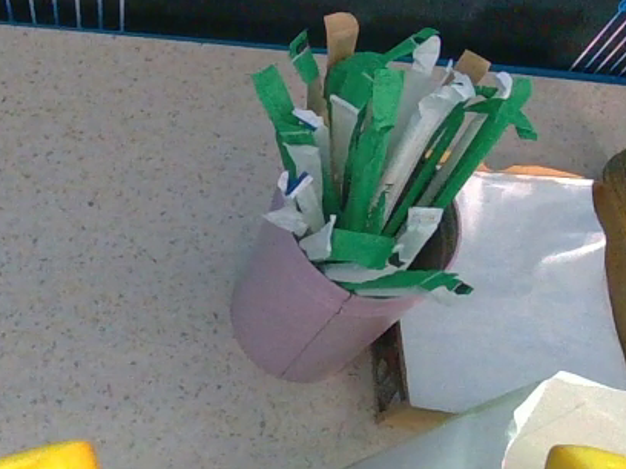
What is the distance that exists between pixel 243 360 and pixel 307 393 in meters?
0.05

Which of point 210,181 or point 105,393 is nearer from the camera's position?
point 105,393

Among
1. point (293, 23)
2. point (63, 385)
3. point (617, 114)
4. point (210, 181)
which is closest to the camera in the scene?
point (63, 385)

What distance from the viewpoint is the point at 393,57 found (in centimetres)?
30.8

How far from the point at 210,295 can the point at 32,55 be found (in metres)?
0.26

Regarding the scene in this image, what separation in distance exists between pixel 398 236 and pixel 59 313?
0.25 metres

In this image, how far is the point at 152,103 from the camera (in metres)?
0.51

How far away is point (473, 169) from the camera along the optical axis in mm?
305

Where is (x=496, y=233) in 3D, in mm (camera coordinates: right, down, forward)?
(152, 0, 495)

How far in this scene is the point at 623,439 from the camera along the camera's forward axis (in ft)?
0.63

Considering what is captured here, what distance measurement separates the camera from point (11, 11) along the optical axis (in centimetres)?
51.6

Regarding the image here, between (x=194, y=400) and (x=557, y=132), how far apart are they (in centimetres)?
46.6

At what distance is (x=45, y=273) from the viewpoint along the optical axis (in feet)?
1.35

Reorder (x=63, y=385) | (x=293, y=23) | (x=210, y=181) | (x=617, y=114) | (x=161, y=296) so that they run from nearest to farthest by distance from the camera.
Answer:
(x=63, y=385) → (x=161, y=296) → (x=210, y=181) → (x=293, y=23) → (x=617, y=114)

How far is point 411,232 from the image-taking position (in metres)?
0.26

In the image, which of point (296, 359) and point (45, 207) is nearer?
point (296, 359)

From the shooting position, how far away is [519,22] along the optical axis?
0.62 metres

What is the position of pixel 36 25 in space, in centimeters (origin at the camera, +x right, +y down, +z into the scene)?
(-24.4, -18.5, 52.9)

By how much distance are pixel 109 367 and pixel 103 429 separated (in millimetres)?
41

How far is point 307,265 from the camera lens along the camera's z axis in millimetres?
296

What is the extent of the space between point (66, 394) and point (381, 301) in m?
0.22

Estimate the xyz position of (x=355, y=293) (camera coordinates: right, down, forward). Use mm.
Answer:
(21, 29, 294)
